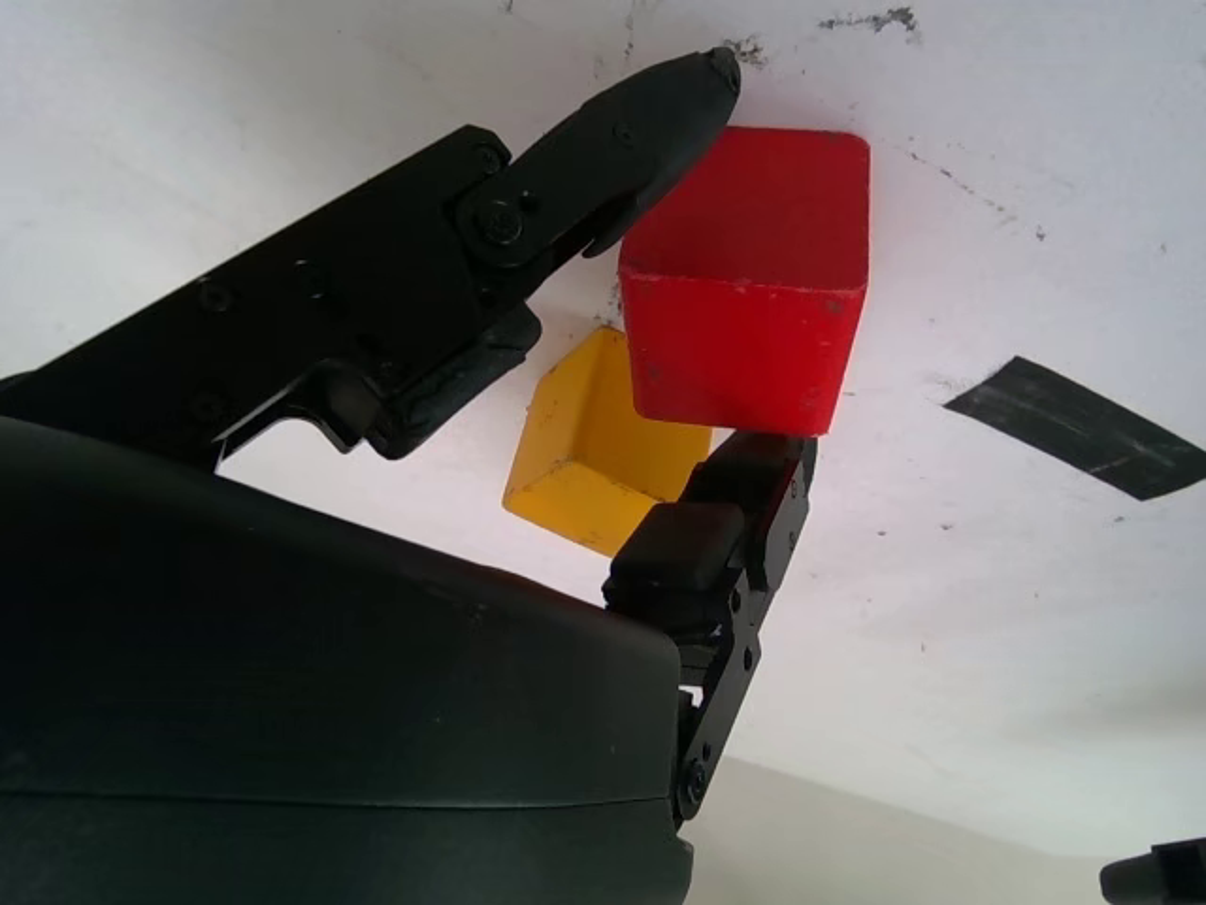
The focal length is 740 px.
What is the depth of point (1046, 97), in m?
0.144
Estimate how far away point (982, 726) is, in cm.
50.4
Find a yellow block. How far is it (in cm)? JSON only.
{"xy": [596, 462], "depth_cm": 20.7}
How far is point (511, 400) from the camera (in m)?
0.277
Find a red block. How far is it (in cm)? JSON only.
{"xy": [743, 272], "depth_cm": 13.7}
